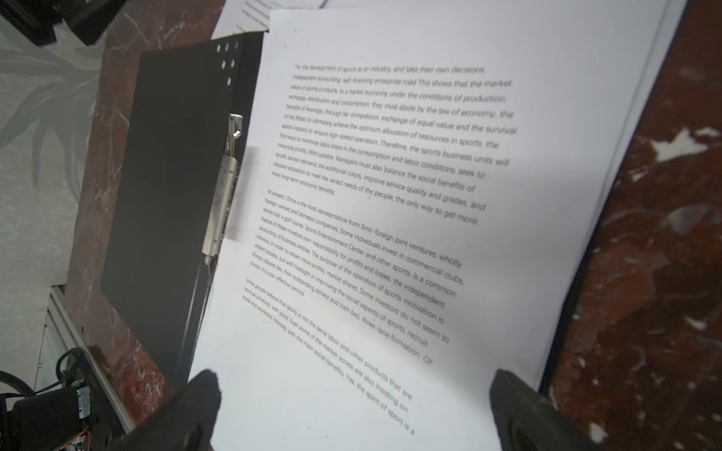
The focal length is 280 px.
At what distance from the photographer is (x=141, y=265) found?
1.005 feet

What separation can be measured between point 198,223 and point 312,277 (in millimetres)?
144

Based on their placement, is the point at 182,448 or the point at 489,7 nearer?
the point at 182,448

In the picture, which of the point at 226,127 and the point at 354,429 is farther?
the point at 226,127

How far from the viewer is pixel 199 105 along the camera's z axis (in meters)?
0.27

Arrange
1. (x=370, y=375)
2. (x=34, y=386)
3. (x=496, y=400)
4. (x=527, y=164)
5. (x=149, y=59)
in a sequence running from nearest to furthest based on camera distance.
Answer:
(x=496, y=400)
(x=527, y=164)
(x=370, y=375)
(x=149, y=59)
(x=34, y=386)

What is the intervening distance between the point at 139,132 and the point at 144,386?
11.10 inches

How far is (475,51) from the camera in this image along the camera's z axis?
5.14 inches

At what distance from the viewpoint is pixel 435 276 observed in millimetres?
132

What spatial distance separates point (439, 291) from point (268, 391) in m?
0.14

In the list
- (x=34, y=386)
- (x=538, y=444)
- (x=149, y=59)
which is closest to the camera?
(x=538, y=444)

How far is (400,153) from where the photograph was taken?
0.480 feet

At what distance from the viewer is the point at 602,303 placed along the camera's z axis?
10.2cm

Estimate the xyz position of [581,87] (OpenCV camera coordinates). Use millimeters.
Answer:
(85, -50, 109)

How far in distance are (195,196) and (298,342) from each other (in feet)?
0.56

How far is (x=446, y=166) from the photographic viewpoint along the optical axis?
133 millimetres

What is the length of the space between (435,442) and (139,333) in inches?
12.90

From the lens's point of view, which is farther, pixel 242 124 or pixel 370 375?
pixel 242 124

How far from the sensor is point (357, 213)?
157 mm

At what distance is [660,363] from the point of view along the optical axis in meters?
0.09

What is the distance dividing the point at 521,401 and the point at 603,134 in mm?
93

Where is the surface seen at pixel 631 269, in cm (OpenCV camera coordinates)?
(9.4, 1.4, 9.9)

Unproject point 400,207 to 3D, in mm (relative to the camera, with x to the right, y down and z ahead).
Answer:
(20, -9, 144)
